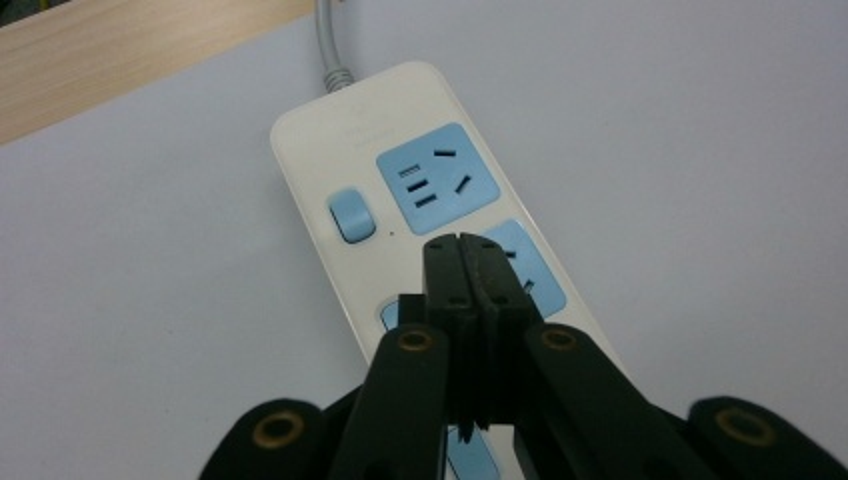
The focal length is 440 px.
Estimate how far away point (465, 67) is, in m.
0.20
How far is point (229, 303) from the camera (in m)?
0.17
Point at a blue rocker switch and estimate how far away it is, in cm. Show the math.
Position in the image: (351, 215)
Opposite edges: (336, 223), (368, 207)
Size in the image = √((368 - 336)² + (223 - 207)²) = 36 px
True size ≈ 1.2 cm
Distance from the camera = focal length × true size / size in the image = 440 × 1.2 / 36 = 14.7 cm
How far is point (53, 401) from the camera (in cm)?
15.8
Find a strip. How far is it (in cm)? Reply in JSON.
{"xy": [385, 121], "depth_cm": 16.0}
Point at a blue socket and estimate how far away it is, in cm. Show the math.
Position in the image: (439, 181)
Opposite edges: (394, 199), (480, 156)
Size in the image = √((480 - 394)² + (199 - 156)²) = 96 px
True size ≈ 3.4 cm
Distance from the camera = focal length × true size / size in the image = 440 × 3.4 / 96 = 15.6 cm
